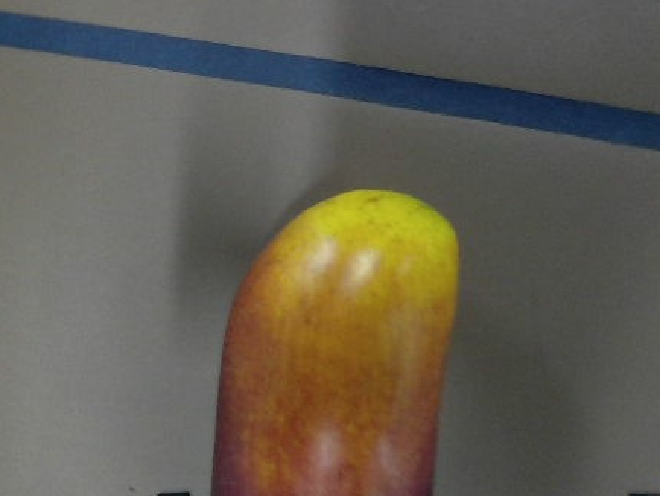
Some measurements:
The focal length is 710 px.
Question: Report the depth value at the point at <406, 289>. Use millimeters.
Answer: 169 millimeters

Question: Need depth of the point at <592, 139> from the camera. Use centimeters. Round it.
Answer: 20 centimeters

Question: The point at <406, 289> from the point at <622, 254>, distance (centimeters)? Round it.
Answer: 8 centimeters

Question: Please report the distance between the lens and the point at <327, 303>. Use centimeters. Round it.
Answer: 17 centimeters

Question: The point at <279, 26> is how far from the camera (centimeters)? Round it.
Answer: 20 centimeters

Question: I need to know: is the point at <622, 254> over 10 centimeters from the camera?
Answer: Yes

